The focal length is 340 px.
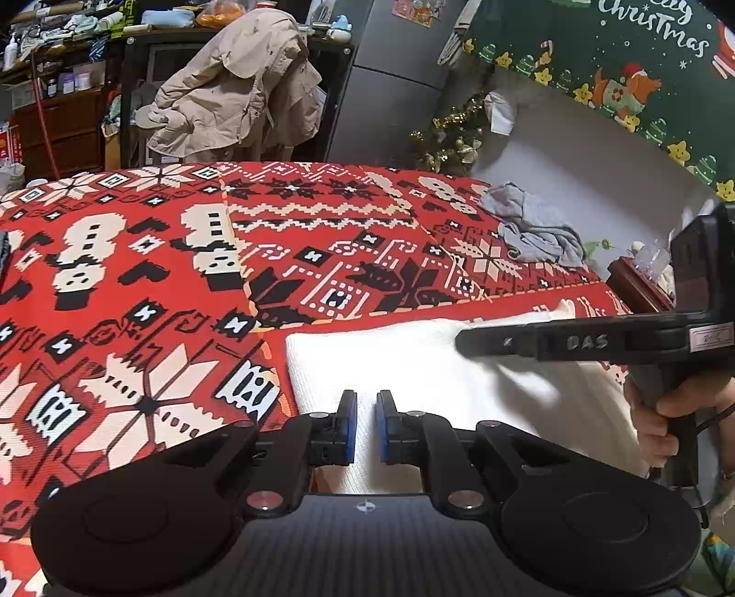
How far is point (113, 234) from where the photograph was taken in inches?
9.78

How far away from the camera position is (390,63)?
120.6cm

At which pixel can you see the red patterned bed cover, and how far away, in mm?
(184, 276), 240 mm

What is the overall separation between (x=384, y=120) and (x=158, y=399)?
1.616 meters

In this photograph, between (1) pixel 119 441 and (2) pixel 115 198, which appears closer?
(1) pixel 119 441

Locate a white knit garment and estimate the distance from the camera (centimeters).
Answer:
(414, 368), 20.1 centimeters

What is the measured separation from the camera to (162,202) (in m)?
0.303

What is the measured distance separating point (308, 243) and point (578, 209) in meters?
1.152

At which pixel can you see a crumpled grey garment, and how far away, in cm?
(538, 230), 44.7 cm

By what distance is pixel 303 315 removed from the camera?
247 mm

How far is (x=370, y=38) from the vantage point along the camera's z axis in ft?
3.571

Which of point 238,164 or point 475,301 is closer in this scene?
point 475,301

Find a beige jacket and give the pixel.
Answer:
(239,92)

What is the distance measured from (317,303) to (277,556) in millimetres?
223

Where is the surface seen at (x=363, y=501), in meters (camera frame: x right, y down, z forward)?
(-0.001, 0.035, 0.060)

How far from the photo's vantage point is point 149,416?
0.513 ft

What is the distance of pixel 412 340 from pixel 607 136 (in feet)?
3.932

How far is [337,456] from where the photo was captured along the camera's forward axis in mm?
98

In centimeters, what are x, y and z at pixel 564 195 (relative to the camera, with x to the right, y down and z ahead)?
(75.2, -47.3, 107.7)

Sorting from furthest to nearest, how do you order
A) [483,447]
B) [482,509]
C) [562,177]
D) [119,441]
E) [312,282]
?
[562,177]
[312,282]
[119,441]
[483,447]
[482,509]

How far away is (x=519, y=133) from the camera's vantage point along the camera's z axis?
117.3cm
